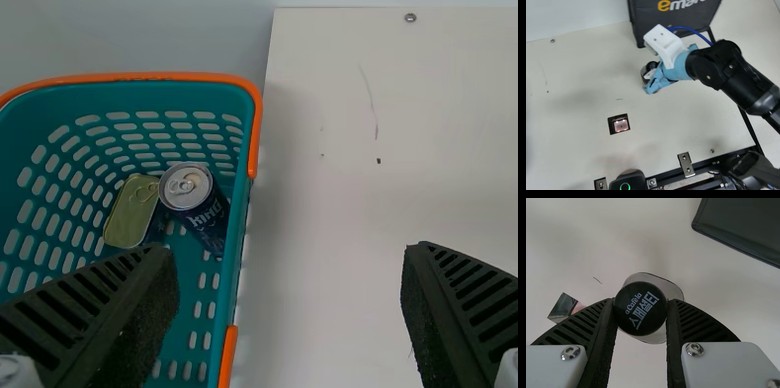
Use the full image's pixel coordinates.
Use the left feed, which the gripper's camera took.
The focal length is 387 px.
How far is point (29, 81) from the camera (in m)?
0.517
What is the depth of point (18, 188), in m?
0.385
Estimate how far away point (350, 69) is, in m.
0.443
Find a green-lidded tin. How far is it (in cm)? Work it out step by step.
Position in the image: (132, 213)
Endpoints: (114, 203), (164, 224)
Span in pixels = √((164 − 114)² + (224 − 203)²) = 54 px
Actual span ≈ 6.9 cm
Depth = focal length × actual span ÷ span in pixels = 387 × 6.9 ÷ 54 = 49.5 cm
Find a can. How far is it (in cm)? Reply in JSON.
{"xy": [188, 187], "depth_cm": 37.7}
